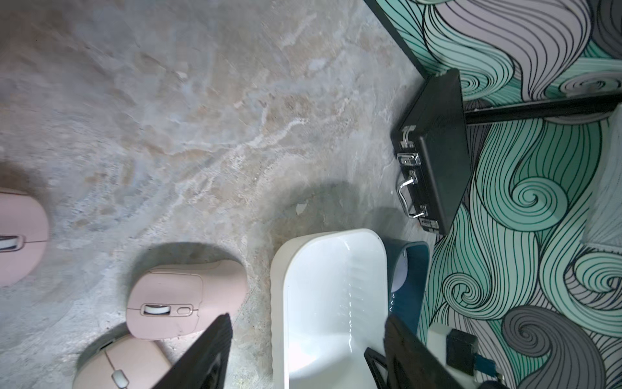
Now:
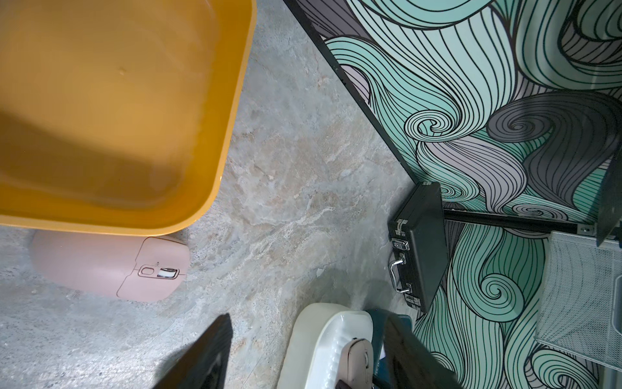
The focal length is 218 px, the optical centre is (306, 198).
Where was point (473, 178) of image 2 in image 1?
[506, 52]
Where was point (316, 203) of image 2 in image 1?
[277, 114]
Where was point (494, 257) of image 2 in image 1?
[530, 158]
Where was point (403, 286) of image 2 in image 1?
[417, 209]
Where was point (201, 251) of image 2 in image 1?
[84, 203]
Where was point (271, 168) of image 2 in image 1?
[179, 59]
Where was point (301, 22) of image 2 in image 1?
out of view
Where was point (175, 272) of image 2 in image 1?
[15, 240]
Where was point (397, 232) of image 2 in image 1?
[404, 144]
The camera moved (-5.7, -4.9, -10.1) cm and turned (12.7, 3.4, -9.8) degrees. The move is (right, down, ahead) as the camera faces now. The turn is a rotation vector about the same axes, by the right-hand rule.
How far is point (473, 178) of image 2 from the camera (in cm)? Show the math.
Match in image 1: (506, 52)
Lens distortion: small, but non-square pixels can throw off triangulation
Estimated depth ≈ 61.3 cm
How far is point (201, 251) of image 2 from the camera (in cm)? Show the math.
Match in image 1: (84, 203)
Lens distortion: small
With the camera's turn undone = (84, 203) rotated by (-12.7, -3.4, 9.8) degrees = (52, 211)
Disparity in x = 52 − 201 = -149 px
Pixels from centre = 52 − 306 = -254 px
Depth = (focal length × move right − pixels from centre × move ahead) ÷ disparity = (218 × (-5.7) − (-254) × (-10.1)) ÷ (-149) = (-1242.6 − 2565.4) ÷ (-149) = -3808 ÷ (-149) = 25.6 cm
